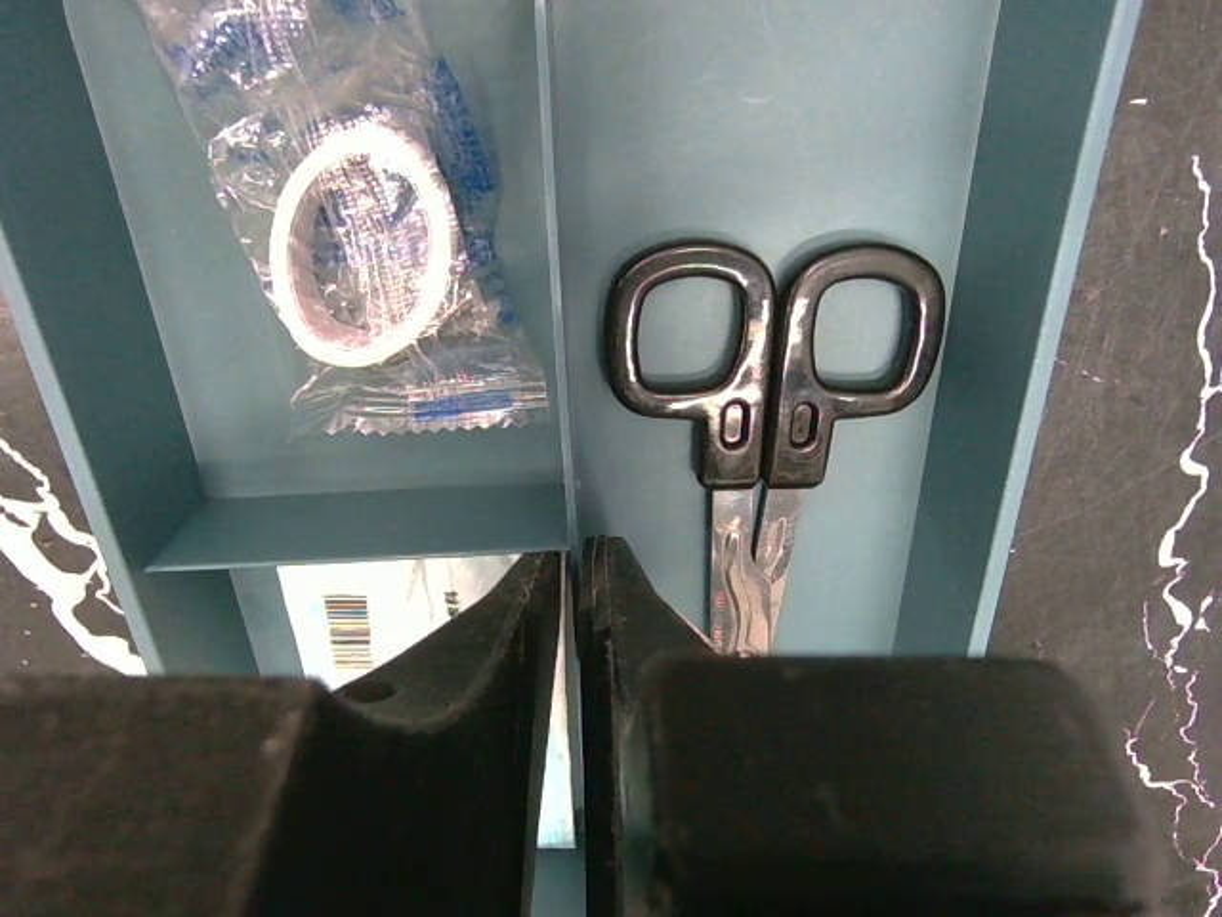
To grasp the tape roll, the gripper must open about 1.2 in.
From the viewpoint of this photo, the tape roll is 4.9 in away.
